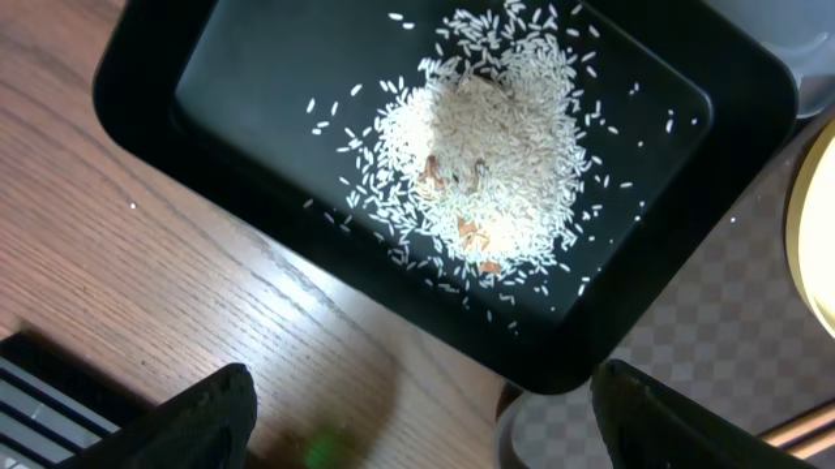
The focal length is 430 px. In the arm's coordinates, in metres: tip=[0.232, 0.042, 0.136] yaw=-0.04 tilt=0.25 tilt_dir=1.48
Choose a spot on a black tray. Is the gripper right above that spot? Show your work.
Black tray: at (201, 103)
Spot straight below the gripper: (416, 242)
Gap right in the image ≈ -0.113 m
Gap up in the image ≈ 0.075 m
Image right, in the arm's axes = (cos(yaw), sin(yaw)) = (cos(-0.04), sin(-0.04)) = (0.999, -0.040)
Image up, in the arm's axes = (-sin(yaw), cos(yaw)) = (0.040, 0.999)
Move = gap right × image right + gap up × image up = -0.113 × (0.999, -0.040) + 0.075 × (0.040, 0.999) = (-0.110, 0.079) m
New position = tip + move = (0.232, 0.042) + (-0.110, 0.079) = (0.122, 0.121) m
Distance to move = √((-0.110)² + 0.079²) = 0.135 m
Lined up (within 0.02 m)? 0.135 ≥ 0.02, so no
